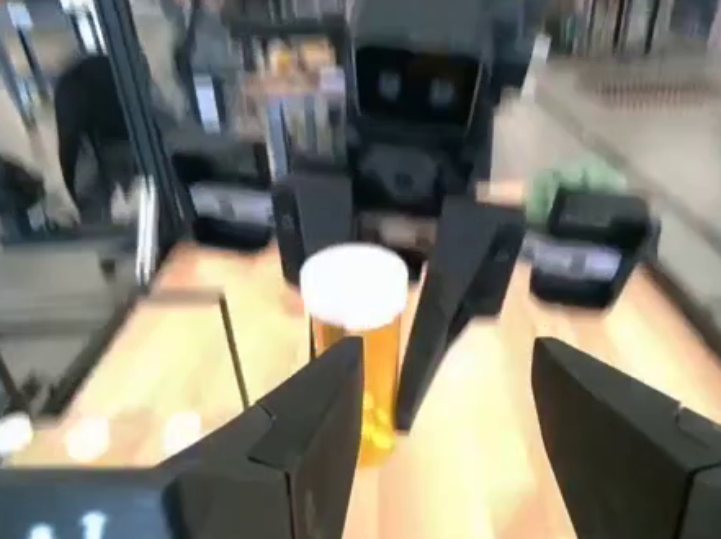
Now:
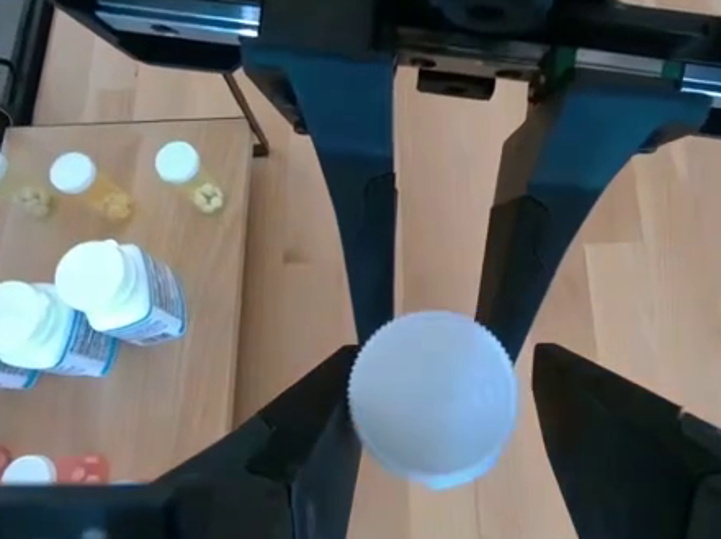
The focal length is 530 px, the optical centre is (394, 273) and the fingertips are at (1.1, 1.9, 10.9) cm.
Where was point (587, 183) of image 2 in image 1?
[461, 271]
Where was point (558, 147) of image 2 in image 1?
[444, 250]
